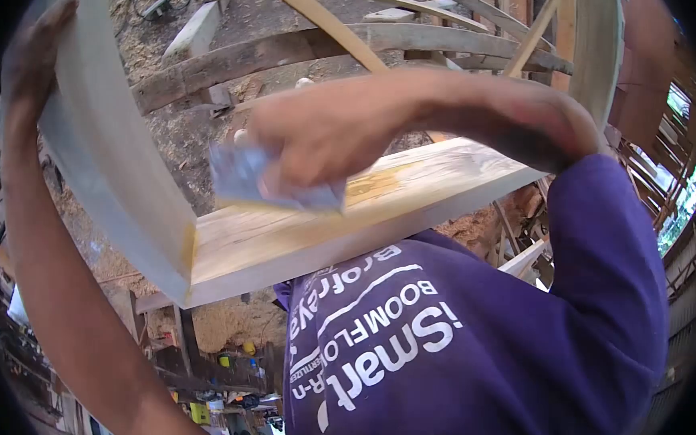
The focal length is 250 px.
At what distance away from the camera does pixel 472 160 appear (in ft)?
1.145

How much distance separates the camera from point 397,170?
0.349 m

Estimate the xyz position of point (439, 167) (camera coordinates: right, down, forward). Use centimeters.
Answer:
(13.7, -7.5, 34.5)

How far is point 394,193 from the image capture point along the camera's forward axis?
12.20 inches

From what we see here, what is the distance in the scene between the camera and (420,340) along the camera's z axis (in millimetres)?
167

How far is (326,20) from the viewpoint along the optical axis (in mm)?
229

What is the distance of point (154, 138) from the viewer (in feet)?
2.810

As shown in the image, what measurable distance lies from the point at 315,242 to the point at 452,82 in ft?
0.705

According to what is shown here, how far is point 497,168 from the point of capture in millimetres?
327

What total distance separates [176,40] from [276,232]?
0.349 meters

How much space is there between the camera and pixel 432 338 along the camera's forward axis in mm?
162

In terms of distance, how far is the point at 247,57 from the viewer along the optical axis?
0.241 meters

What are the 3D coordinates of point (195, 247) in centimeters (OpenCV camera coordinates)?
(-20.2, 4.0, 28.2)

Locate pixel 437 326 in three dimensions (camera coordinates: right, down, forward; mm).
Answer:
(68, 83, 166)
